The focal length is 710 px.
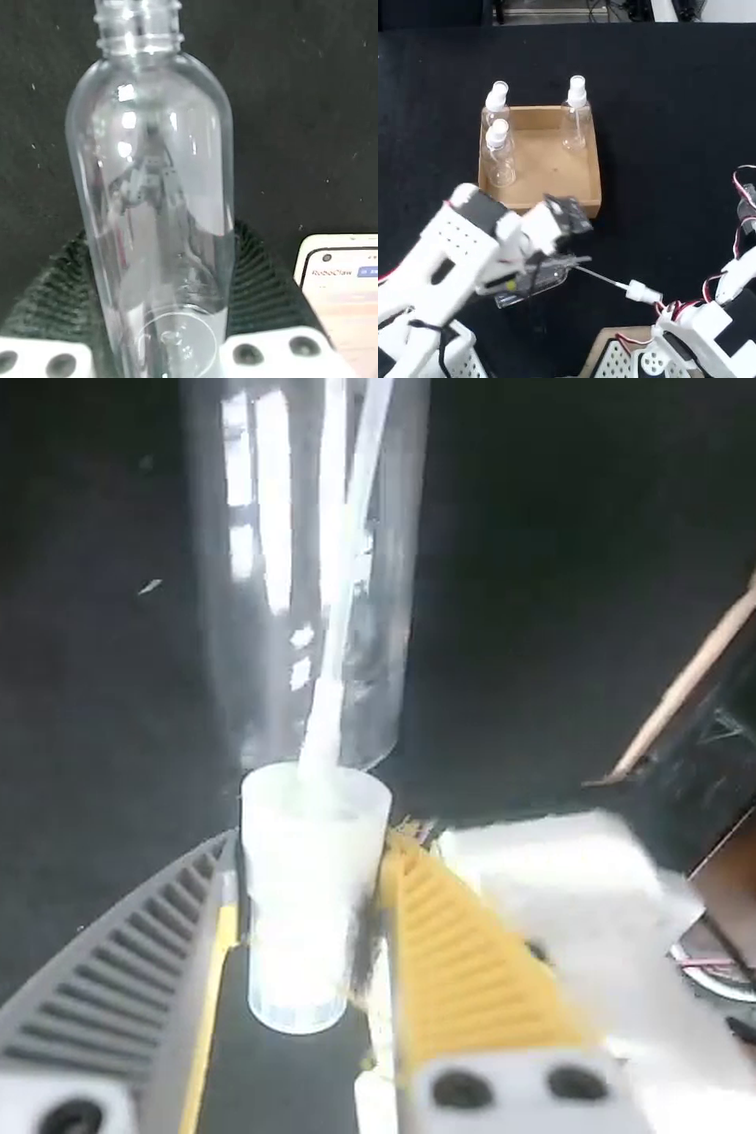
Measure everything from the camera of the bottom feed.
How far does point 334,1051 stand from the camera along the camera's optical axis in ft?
0.89

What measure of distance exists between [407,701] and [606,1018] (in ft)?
0.34

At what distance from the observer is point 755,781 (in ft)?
0.74

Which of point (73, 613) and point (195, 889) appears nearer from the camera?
point (195, 889)

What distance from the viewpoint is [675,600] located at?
191 mm

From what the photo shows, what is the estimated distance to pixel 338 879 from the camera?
4.61 inches

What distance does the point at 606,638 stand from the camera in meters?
0.20

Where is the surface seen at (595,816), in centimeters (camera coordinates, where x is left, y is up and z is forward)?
(-6.6, -1.9, 22.5)

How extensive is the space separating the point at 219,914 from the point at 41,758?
0.357 ft

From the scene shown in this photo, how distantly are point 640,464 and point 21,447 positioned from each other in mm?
141

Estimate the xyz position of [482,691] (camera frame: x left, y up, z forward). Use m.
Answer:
(-0.029, 0.018, 0.199)

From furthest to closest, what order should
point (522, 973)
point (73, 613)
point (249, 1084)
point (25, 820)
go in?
point (249, 1084), point (25, 820), point (73, 613), point (522, 973)

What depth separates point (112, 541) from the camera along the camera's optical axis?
0.17m

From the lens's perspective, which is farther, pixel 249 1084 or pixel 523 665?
pixel 249 1084

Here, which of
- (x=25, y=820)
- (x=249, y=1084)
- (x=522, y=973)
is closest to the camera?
(x=522, y=973)

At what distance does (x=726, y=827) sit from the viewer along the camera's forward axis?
0.23 meters

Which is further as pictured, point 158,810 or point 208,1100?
point 208,1100

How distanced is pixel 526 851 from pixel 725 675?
7.3 cm

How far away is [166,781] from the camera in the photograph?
201 millimetres

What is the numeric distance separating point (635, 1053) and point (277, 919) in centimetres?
12.9

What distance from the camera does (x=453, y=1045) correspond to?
0.09 m

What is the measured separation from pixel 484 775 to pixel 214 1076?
160 millimetres

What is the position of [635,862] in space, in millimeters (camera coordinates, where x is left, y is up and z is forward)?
(-77, -32, 222)
